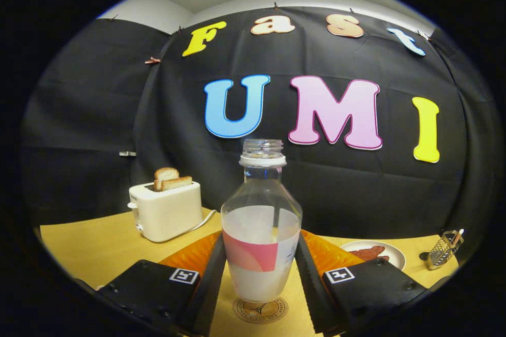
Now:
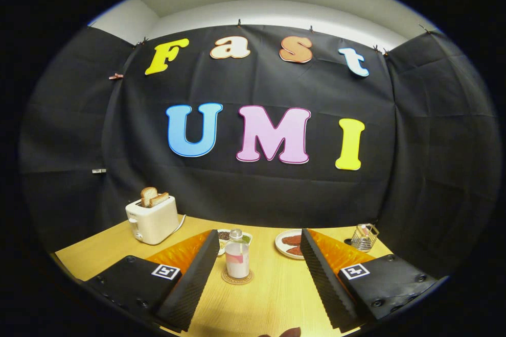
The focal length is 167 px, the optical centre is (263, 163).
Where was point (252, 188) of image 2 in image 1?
[307, 181]
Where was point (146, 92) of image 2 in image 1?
[183, 72]
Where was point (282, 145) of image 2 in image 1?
[348, 124]
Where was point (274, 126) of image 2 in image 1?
[337, 99]
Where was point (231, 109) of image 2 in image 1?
[281, 80]
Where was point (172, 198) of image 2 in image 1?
[196, 185]
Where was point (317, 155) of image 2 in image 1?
[390, 141]
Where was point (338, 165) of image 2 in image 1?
[416, 154]
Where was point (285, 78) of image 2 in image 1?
[341, 49]
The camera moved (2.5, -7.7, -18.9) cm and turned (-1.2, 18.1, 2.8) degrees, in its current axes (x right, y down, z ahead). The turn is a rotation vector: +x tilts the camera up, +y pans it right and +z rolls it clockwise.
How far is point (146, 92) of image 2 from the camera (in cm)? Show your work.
In image 1: (183, 72)
Lens distortion: too large to triangulate
Depth ≈ 72.0 cm
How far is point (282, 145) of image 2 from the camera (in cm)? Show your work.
In image 1: (348, 124)
Lens distortion: too large to triangulate
Depth ≈ 73.8 cm
